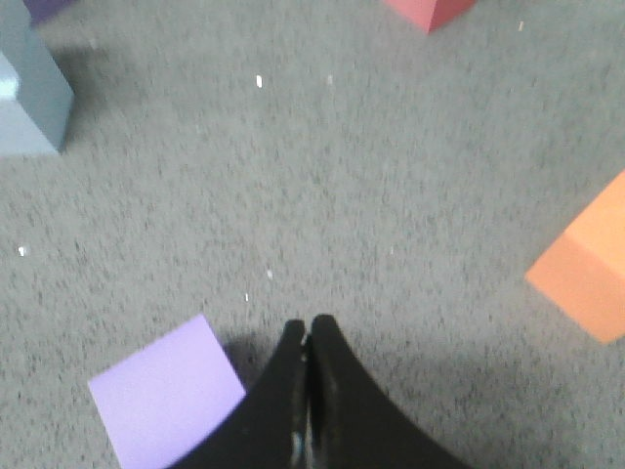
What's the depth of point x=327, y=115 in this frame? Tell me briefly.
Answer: The range from the camera to point x=327, y=115 is 0.382m.
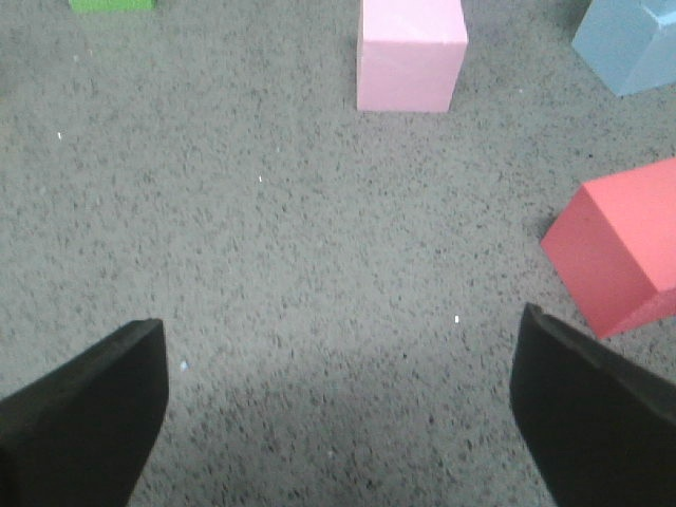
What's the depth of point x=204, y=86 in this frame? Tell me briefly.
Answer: The range from the camera to point x=204, y=86 is 0.363m.
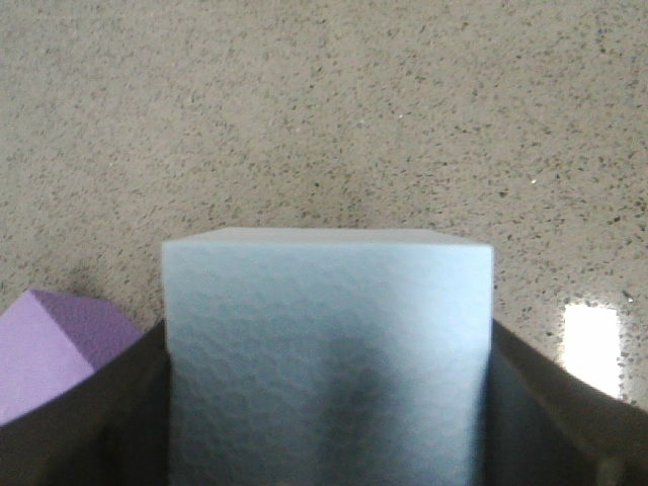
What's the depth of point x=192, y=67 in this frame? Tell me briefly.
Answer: The range from the camera to point x=192, y=67 is 0.302m.
